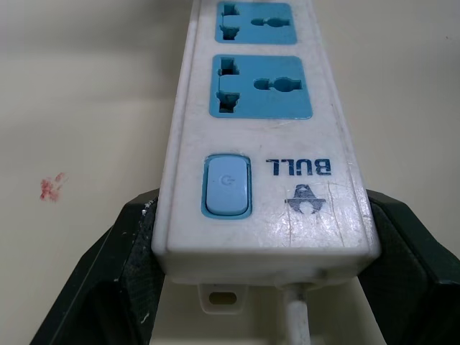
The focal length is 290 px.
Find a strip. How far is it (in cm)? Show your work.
Location: (263, 144)
Edges: (171, 130), (355, 158)
Span in pixels = √((355 − 171)² + (158 − 130)²) = 186 px
Physical span ≈ 5.5 cm
Distance = focal length × physical span / span in pixels = 290 × 5.5 / 186 = 8.6 cm
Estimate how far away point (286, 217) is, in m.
0.071
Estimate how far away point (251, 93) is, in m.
0.096
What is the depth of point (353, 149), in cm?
8.3
